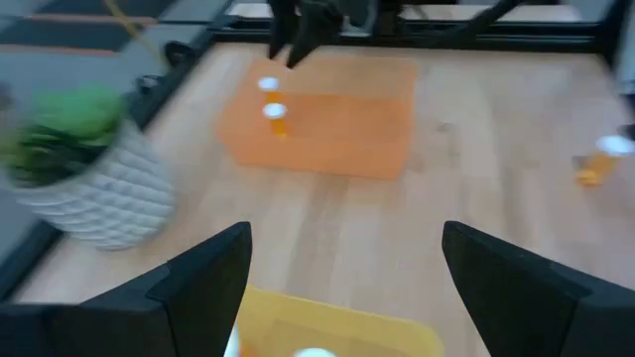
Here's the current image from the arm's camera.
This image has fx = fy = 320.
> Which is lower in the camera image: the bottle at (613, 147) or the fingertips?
The fingertips.
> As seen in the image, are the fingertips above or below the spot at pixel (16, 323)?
Above.
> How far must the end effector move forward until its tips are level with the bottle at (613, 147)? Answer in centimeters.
Approx. 23.9 centimeters.
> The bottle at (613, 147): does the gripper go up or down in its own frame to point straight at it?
Down.
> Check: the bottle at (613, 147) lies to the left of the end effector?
nope
